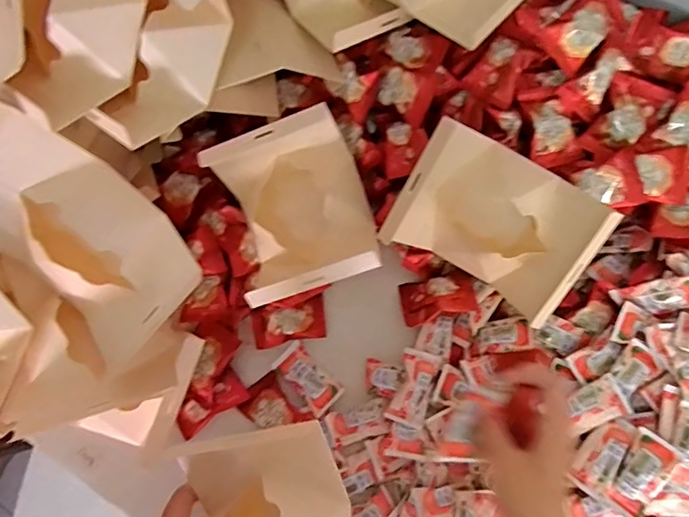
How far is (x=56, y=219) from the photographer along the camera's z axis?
0.47 meters

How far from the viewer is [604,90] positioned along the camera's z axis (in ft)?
1.52

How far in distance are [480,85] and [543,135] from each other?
7.9 centimetres

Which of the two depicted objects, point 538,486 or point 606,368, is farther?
point 606,368

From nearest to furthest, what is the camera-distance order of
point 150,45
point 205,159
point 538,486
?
1. point 538,486
2. point 150,45
3. point 205,159

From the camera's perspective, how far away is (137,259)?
467mm

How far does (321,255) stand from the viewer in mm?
494

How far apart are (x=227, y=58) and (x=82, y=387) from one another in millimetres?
320

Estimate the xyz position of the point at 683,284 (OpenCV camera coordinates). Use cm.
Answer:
(30.8, 2.4, 43.2)

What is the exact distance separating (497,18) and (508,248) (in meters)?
0.21

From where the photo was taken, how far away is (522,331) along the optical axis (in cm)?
48.8

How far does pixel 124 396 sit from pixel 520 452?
0.34 meters

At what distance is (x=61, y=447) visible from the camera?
1.812 ft

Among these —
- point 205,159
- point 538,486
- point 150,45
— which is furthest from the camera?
point 205,159

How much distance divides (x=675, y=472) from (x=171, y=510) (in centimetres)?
41.1

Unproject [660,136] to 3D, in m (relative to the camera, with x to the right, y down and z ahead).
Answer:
(0.296, -0.114, 0.447)

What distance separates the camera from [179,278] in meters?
0.44

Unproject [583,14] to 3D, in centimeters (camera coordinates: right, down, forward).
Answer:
(22.0, -22.3, 44.3)

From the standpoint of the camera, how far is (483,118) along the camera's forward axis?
1.600ft

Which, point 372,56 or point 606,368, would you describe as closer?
point 606,368

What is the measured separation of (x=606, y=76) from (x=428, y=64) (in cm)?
17.0

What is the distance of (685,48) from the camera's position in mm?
441

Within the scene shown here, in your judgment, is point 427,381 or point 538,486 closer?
point 538,486
